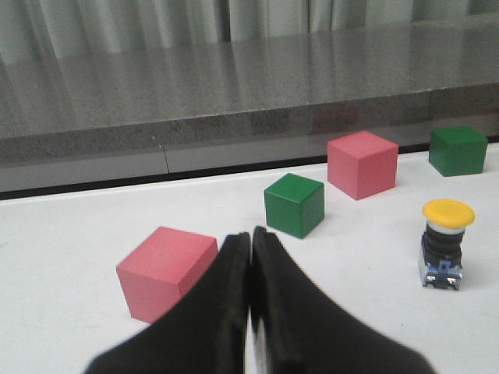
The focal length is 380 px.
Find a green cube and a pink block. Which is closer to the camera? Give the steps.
Green cube: pixel (295, 198), depth ≈ 39.7 cm
Pink block: pixel (160, 272), depth ≈ 30.2 cm
Comparison: 30.2 < 39.7
Closer to the camera: pink block
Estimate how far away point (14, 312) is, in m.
0.36
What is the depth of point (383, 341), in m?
0.06
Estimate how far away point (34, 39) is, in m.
1.07
